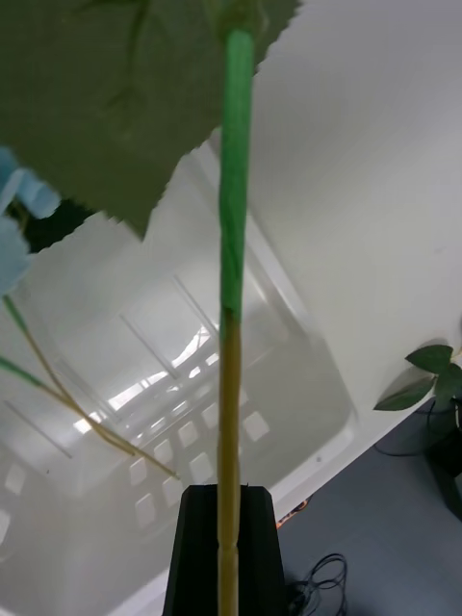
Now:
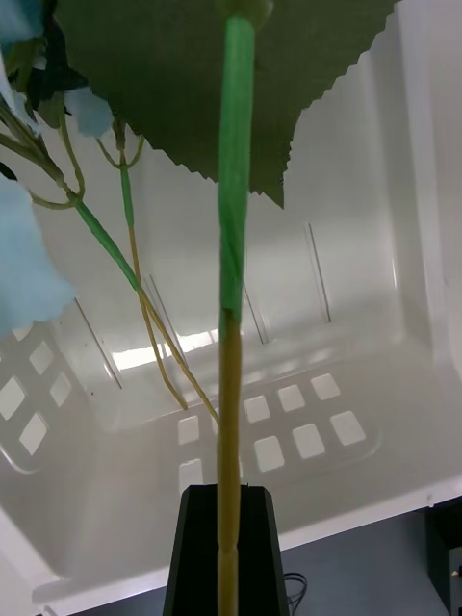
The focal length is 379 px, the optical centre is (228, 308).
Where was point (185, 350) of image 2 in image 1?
[116, 408]
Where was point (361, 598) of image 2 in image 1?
[398, 553]
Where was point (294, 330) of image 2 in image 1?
[197, 360]
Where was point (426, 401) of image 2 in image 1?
[306, 384]
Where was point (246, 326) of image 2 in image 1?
[157, 370]
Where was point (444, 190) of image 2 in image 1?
[271, 213]
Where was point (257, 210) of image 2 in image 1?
[128, 279]
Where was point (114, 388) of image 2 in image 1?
[66, 460]
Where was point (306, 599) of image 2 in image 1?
[350, 575]
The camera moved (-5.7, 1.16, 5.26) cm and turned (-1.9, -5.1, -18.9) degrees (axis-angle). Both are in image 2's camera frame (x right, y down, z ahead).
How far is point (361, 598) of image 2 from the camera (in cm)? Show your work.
In image 1: (398, 553)
Lens distortion: too large to triangulate
Estimated depth: about 169.2 cm
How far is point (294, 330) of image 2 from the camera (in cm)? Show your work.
In image 1: (197, 360)
Lens distortion: small
Without the rotation = (197, 360) rotated by (1.9, 5.1, 18.9) degrees = (217, 340)
Disparity in x = 217 - 294 = -77 px
Pixels from centre = 217 - 228 = -11 px
Depth = (focal length * move right - pixels from centre * move ahead) / disparity = (379 * (-5.7) - (-11) * 5.26) / (-77) = (-2160.3 - (-57.86)) / (-77) = -2102.44 / (-77) = 27.3 cm
